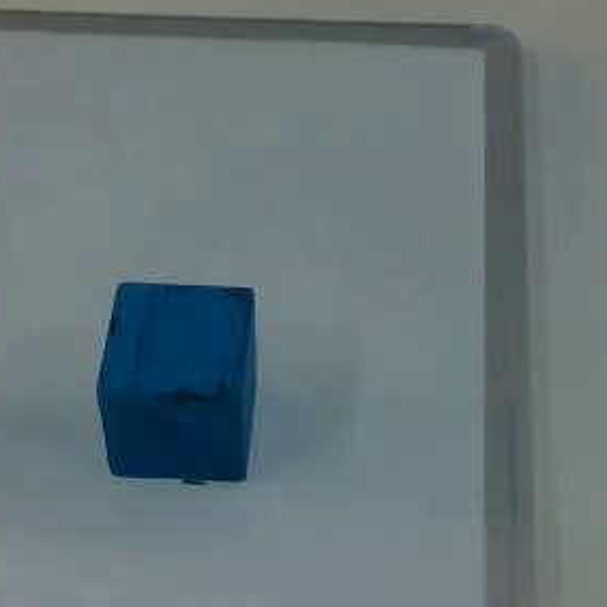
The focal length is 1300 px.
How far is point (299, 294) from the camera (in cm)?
51.8
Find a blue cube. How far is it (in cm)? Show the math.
Position in the image: (179, 367)
Edge pixels: (171, 477), (181, 287)
Size in the image = sqrt((181 - 171)^2 + (477 - 287)^2) = 190 px
Physical size ≈ 6.6 cm
Depth = focal length * physical size / size in the image = 1300 * 6.6 / 190 = 45.2 cm
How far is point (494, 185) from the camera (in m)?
0.556
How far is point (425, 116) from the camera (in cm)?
58.7
